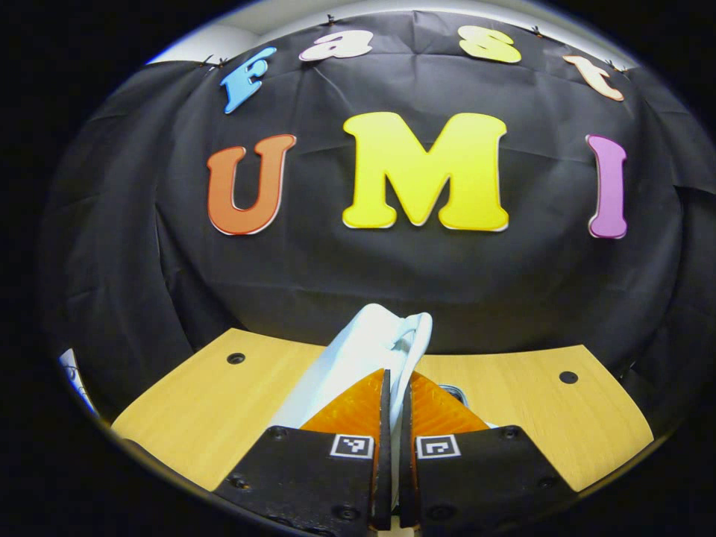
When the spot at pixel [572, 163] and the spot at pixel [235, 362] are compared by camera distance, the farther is the spot at pixel [235, 362].
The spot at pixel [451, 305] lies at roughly 47.9 cm from the camera.
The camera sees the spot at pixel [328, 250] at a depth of 52.0 cm.
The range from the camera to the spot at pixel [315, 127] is 46.5 cm.
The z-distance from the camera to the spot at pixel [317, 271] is 54.1 cm.
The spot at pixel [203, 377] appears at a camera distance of 44.4 cm.
